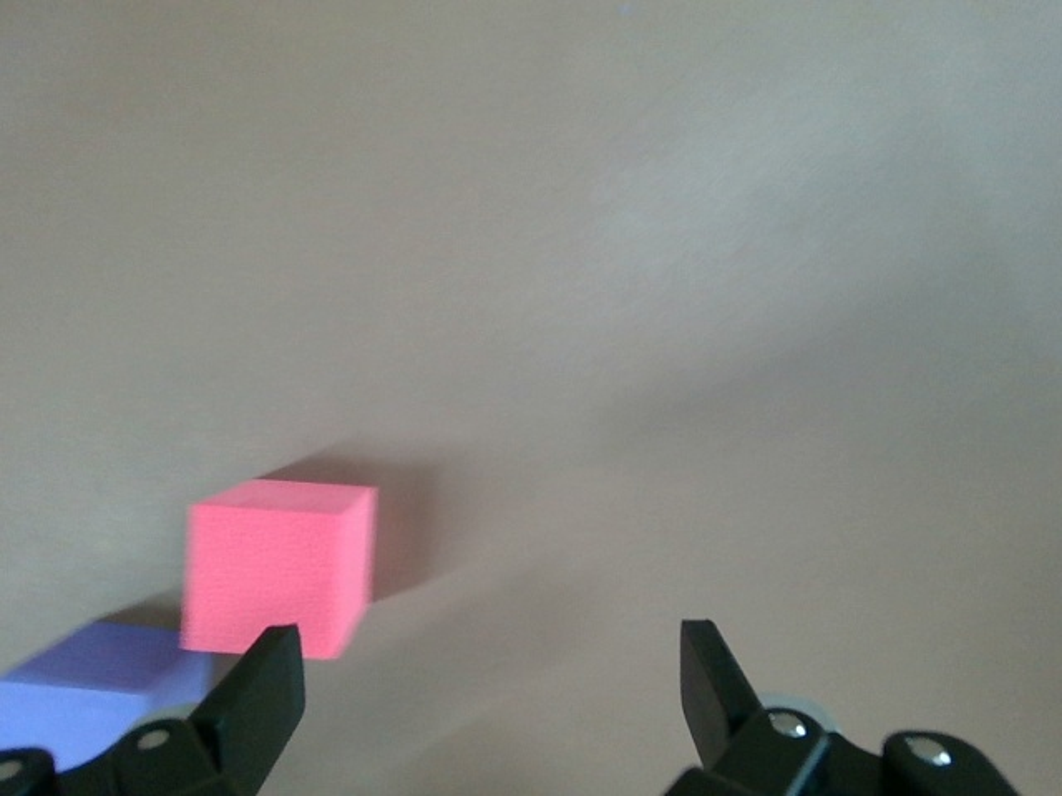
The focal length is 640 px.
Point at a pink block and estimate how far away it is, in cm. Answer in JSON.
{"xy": [277, 548], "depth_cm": 25.5}
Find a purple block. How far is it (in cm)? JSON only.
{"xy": [72, 700], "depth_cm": 25.4}
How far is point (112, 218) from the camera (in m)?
0.306
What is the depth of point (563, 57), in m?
0.308
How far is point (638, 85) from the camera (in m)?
0.310
